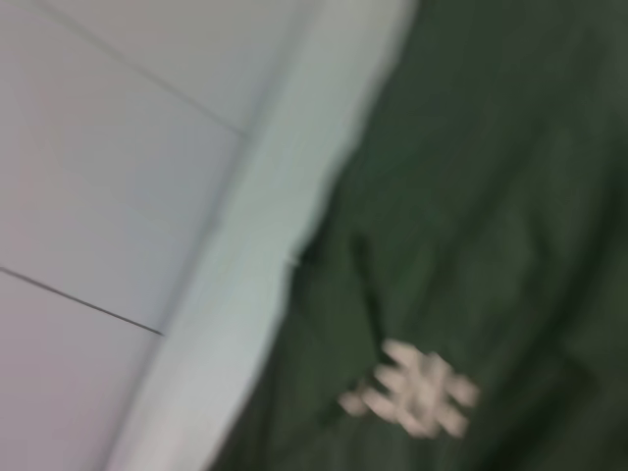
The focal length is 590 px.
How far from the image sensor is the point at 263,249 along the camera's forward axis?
77.6 centimetres

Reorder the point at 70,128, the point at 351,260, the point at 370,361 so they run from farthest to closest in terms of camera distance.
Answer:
the point at 70,128 → the point at 351,260 → the point at 370,361

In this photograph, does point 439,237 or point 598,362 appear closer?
point 598,362

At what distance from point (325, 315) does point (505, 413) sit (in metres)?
0.238

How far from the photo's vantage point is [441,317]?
0.413 m

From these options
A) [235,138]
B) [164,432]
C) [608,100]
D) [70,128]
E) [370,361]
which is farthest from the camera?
[235,138]

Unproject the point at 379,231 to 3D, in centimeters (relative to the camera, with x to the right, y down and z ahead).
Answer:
(5.5, -0.6, 54.4)

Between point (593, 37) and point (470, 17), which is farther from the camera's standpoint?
point (470, 17)

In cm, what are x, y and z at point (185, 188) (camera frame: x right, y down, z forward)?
(-23.4, -8.6, 104.6)

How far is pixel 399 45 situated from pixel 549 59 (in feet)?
0.966

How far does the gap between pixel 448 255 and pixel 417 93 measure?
0.244 meters

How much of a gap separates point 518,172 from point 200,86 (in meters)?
0.784

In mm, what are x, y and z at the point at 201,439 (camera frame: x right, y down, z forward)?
(-131, 223, 664)

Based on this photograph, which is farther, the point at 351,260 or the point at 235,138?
the point at 235,138

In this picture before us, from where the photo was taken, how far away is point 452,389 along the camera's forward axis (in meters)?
0.372

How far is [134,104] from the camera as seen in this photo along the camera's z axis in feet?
3.326

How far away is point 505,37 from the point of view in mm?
538

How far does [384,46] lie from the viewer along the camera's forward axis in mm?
785

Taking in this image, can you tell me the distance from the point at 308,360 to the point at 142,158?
609 mm

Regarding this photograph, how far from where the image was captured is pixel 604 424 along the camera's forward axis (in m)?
0.280

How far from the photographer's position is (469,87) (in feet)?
1.784

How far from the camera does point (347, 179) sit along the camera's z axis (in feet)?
2.130

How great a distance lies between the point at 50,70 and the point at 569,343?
0.897m
